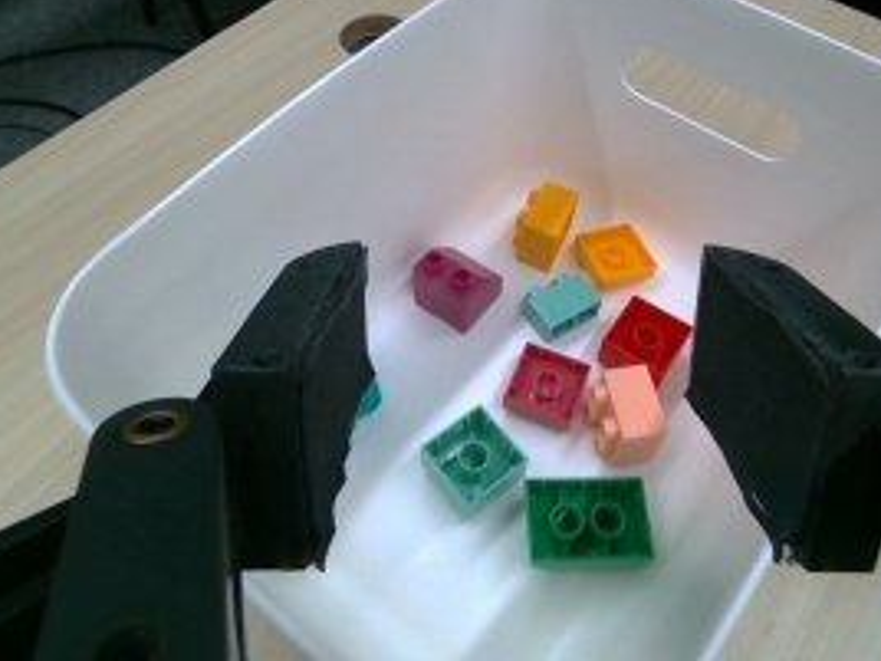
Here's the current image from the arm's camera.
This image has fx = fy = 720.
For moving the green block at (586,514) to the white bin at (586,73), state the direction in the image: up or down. up
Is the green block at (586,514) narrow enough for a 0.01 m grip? nope
